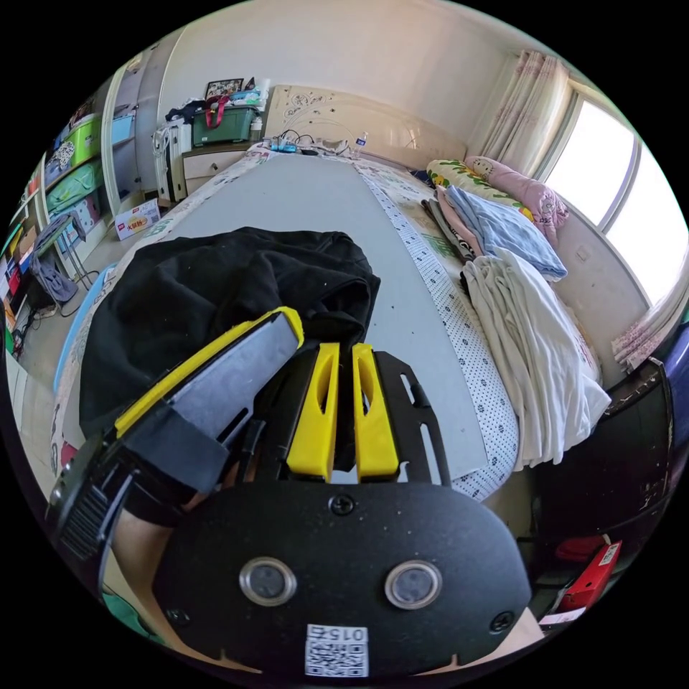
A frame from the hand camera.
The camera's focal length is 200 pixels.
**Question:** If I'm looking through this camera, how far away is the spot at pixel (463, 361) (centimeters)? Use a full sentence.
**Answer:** The spot at pixel (463, 361) has a depth from the camera of 33.7 centimeters.

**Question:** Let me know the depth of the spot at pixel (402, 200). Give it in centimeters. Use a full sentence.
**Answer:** The estimated depth of the spot at pixel (402, 200) from the camera is 84.8 centimeters.

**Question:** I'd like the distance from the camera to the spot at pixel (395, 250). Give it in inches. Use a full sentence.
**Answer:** The spot at pixel (395, 250) appears at a camera distance of 19.0 inches.

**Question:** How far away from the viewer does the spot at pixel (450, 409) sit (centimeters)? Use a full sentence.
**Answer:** Along the camera's viewing axis, the spot at pixel (450, 409) is 27.1 centimeters out.

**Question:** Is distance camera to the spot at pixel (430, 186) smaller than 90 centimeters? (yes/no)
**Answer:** No.

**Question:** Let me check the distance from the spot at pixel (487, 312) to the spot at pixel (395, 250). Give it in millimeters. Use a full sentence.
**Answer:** The estimated distance from the spot at pixel (395, 250) to the spot at pixel (487, 312) is 286 millimeters.

